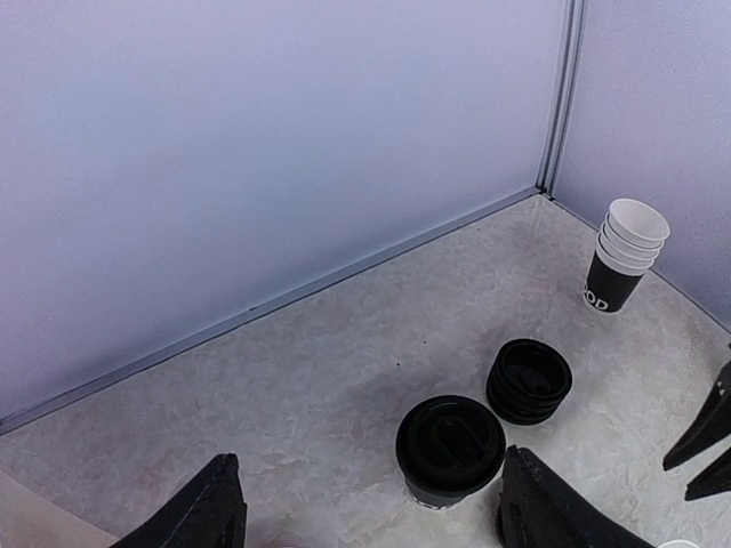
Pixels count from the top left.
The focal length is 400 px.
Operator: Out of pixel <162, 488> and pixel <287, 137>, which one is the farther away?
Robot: Pixel <287, 137>
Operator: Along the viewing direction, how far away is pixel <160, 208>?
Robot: Approximately 0.423 metres
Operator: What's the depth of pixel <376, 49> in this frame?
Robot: Approximately 0.451 metres
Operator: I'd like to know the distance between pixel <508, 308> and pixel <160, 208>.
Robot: Approximately 0.474 metres
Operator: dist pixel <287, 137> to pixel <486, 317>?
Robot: Approximately 0.351 metres
